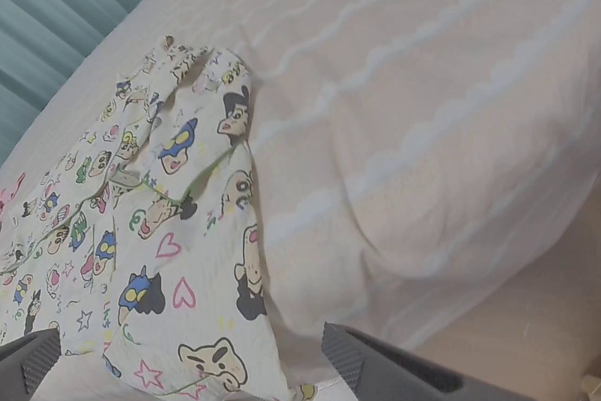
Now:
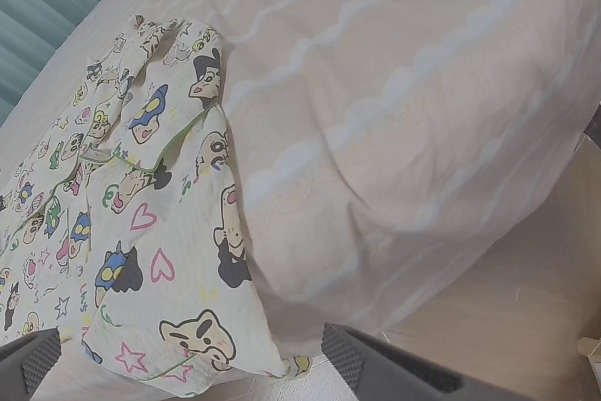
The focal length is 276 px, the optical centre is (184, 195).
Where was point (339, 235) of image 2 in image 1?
[350, 280]
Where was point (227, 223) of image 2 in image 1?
[248, 260]
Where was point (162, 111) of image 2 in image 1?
[191, 144]
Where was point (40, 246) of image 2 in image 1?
[65, 259]
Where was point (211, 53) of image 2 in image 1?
[240, 90]
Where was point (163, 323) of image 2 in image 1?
[181, 346]
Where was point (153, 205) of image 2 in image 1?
[178, 236]
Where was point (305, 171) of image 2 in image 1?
[324, 218]
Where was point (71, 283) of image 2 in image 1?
[94, 298]
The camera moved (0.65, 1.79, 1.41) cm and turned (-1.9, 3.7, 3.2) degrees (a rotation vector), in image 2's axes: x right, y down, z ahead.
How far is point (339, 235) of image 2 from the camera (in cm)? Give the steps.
Same point in image 1: (350, 280)
Lens distortion: too large to triangulate
Depth by eye ≈ 13.7 cm
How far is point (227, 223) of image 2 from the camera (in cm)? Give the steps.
Same point in image 1: (248, 260)
Lens distortion: small
Corrected for the turn = (248, 260) rotated by (1.9, -3.7, -3.2) degrees = (232, 247)
Shift in y = 247 - 223 = 24 px
Pixels from centre = 247 - 195 = 52 px
Depth = (focal length · move down - pixels from centre · move ahead) / shift = (276 · 1.79 - 52 · 1.41) / 24 = (494.04 - 73.32) / 24 = 420.72 / 24 = 17.5 cm
